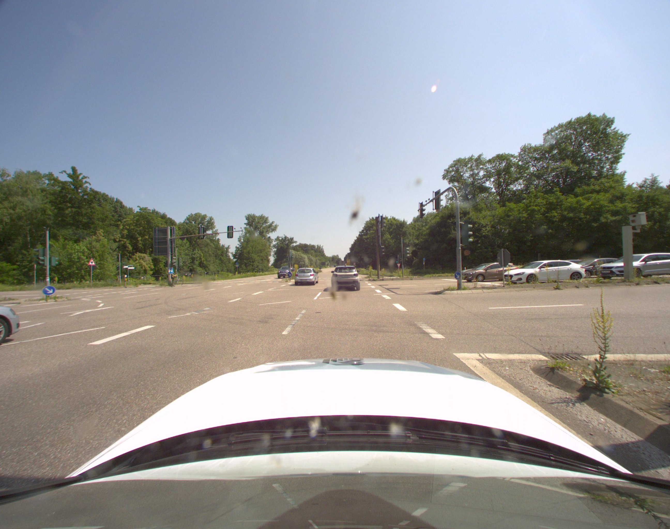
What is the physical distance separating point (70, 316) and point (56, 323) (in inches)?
72.2

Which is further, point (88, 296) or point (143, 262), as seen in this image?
point (143, 262)

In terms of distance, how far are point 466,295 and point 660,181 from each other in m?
44.4

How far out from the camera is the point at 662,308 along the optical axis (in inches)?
280

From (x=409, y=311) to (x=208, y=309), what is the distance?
7256mm

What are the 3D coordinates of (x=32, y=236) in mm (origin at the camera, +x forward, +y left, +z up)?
(48227, 59169, 5069)

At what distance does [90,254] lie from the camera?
38.0 m

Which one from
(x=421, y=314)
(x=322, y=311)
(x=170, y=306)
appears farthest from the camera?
(x=170, y=306)

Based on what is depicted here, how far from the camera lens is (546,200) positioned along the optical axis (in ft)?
109

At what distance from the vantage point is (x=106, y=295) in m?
19.4

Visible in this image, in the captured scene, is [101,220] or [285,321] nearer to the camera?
[285,321]

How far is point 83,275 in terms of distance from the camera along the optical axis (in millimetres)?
36771

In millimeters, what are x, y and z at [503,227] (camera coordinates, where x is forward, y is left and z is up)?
(36158, -23590, 4996)

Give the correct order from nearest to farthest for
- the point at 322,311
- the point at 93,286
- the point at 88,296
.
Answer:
the point at 322,311, the point at 88,296, the point at 93,286

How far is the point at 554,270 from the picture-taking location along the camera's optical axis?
1525cm

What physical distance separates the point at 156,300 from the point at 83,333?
8632mm

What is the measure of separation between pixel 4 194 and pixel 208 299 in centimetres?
6825

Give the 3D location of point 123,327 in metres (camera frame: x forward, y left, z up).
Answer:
(6.56, 5.67, -1.67)

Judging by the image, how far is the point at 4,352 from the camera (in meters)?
4.74

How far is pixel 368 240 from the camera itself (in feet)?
209

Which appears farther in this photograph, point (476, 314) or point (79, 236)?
point (79, 236)

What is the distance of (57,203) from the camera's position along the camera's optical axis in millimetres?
47186

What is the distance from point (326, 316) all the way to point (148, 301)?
463 inches
